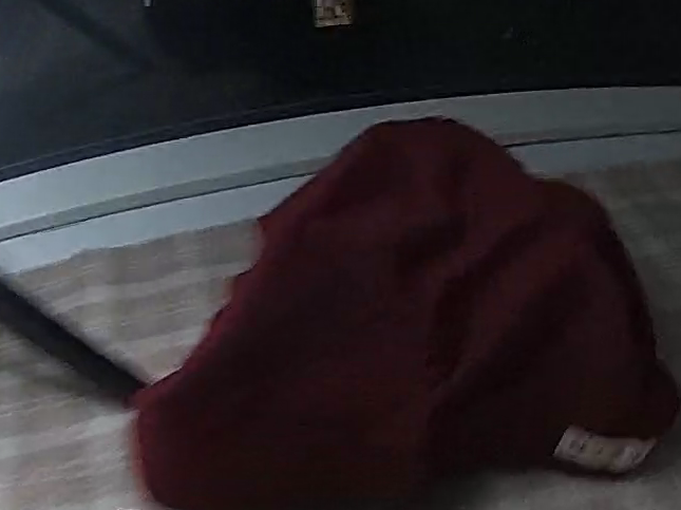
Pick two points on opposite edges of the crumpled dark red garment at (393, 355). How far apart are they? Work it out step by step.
Real size ~ 12.7 cm
Opposite edges: (357, 135), (417, 498)
Size in the image = sqrt((417 - 357)**2 + (498 - 135)**2) = 368 px
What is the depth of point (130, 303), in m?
0.293
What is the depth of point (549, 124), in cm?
40.9
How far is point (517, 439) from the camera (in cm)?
22.9
